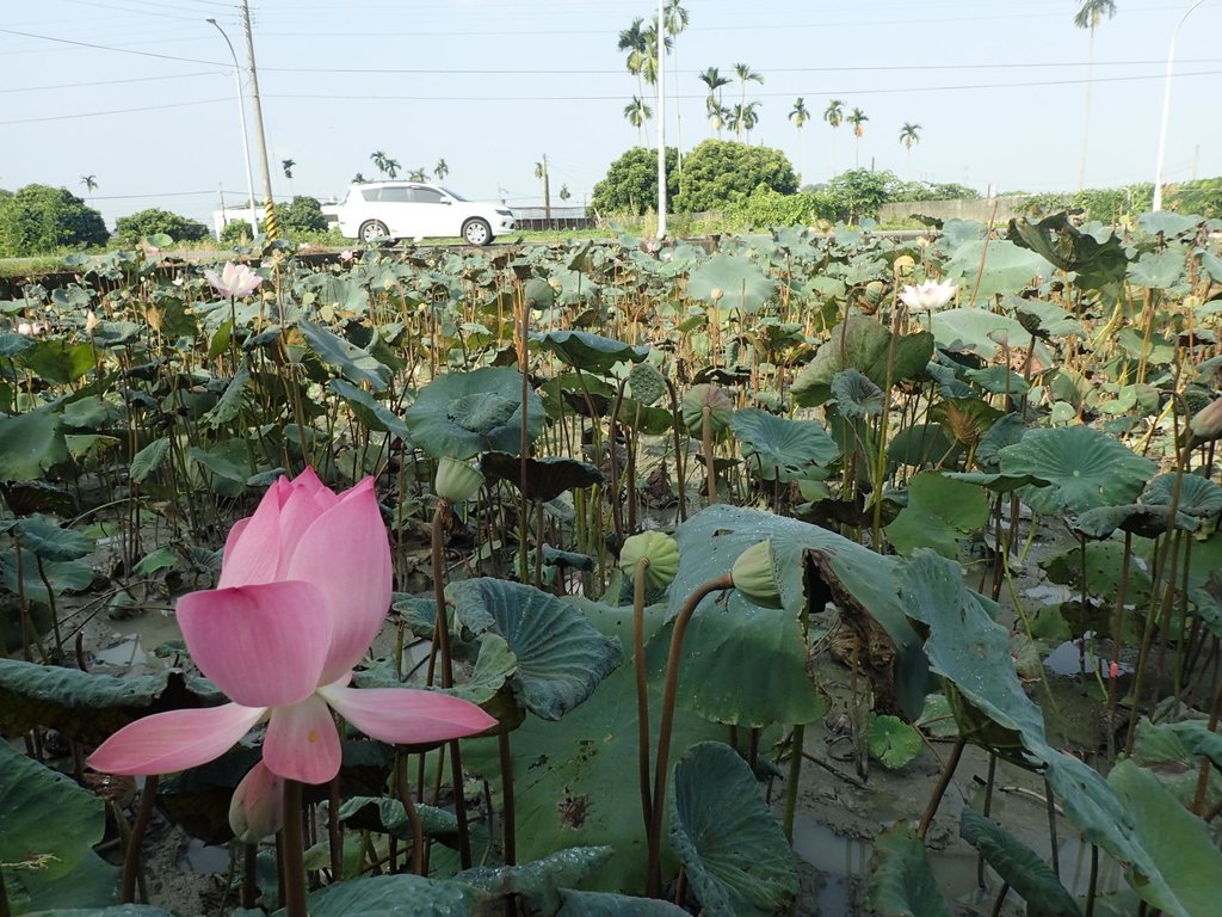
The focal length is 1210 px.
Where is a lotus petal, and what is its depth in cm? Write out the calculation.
Pixel: (173, 740)
Opposite edges: (88, 763), (264, 712)
Size in the image = √((264 - 88)² + (763 - 712)²) = 183 px
Real size ≈ 9.7 cm
Distance = focal length × real size / size in the image = 1210 × 9.7 / 183 = 64.1 cm
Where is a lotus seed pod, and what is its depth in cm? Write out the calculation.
Pixel: (758, 576)
Opposite edges: (751, 547), (765, 607)
Size in the image = √((765 - 751)² + (607 - 547)²) = 62 px
Real size ≈ 4.5 cm
Distance = focal length × real size / size in the image = 1210 × 4.5 / 62 = 87.8 cm
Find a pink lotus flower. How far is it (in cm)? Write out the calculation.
Pixel: (291, 646)
Opposite edges: (173, 770), (378, 514)
Size in the image = √((378 - 173)² + (770 - 514)²) = 328 px
Real size ≈ 17.5 cm
Distance = focal length × real size / size in the image = 1210 × 17.5 / 328 = 64.6 cm
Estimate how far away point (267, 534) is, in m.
0.660
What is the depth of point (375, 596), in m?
0.661
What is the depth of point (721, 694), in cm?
118.9
